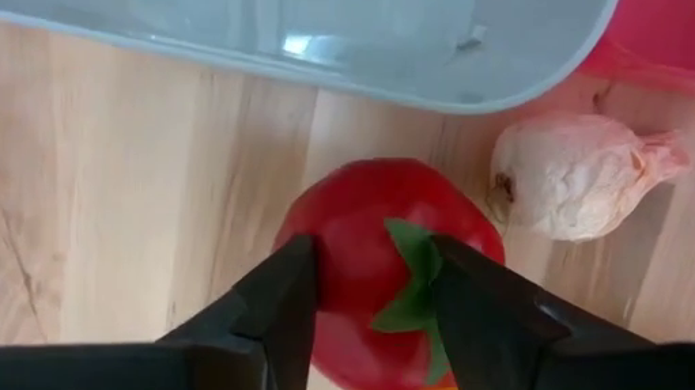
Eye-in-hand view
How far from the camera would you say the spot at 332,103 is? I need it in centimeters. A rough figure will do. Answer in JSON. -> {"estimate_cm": 15}
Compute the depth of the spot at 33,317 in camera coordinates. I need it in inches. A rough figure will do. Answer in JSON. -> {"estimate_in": 7}
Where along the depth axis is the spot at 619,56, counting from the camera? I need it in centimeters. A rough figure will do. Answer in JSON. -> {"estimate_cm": 14}
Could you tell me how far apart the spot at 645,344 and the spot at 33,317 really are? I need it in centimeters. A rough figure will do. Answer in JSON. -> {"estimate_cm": 20}
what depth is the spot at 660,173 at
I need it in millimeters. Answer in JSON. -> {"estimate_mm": 135}
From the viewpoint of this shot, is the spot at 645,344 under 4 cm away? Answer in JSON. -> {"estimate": false}
